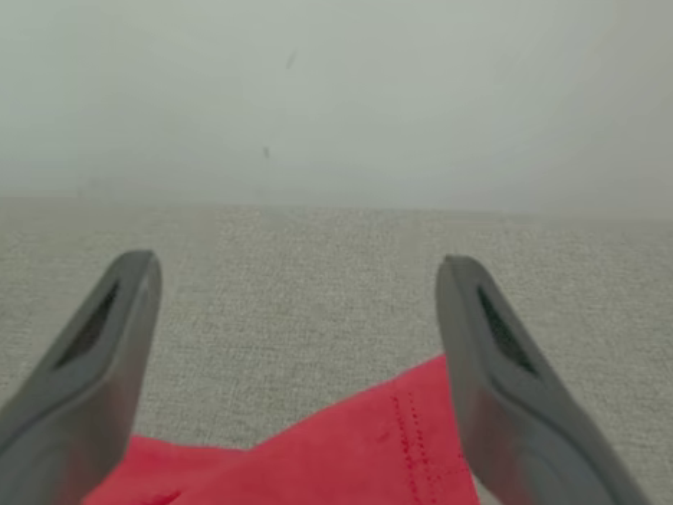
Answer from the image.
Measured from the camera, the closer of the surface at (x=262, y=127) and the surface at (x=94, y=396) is the surface at (x=94, y=396).
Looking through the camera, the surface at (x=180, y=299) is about 12.7 in away.
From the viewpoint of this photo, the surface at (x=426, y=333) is 11.9 in away.
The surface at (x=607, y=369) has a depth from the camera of 11.3 in.
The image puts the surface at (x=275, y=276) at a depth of 13.3 in.
